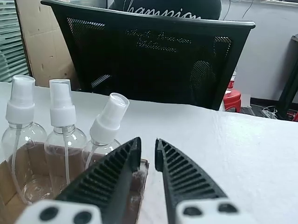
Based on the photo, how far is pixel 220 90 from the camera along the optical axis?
1.883ft

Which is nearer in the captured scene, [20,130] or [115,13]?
[20,130]

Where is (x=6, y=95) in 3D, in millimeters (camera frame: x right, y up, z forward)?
(-329, 36, 468)

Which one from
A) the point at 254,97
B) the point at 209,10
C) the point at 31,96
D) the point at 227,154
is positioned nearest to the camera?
the point at 31,96

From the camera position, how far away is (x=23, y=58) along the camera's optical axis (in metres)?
1.02

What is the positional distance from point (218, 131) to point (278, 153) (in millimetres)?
106

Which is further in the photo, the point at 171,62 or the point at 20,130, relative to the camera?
the point at 171,62

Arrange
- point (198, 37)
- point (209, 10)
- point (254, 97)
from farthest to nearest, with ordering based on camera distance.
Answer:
1. point (254, 97)
2. point (209, 10)
3. point (198, 37)

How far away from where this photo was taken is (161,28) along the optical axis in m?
0.44

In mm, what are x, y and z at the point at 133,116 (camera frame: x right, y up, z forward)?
(-43, -8, 433)

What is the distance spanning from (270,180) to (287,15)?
1.97 meters

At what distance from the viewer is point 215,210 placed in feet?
0.24

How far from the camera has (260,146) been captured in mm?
379

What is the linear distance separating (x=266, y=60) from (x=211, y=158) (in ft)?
6.33

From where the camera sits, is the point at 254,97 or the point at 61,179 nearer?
the point at 61,179

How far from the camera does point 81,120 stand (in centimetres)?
40.2

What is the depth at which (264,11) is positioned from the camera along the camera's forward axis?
1774mm

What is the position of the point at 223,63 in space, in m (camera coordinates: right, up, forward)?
(0.167, 0.118, 0.508)

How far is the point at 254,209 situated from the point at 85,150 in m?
0.22

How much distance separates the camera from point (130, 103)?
0.48m

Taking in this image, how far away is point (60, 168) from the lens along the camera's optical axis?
0.22 m

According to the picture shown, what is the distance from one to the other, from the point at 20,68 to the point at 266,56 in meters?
1.91

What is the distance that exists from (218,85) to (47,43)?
3.232 ft
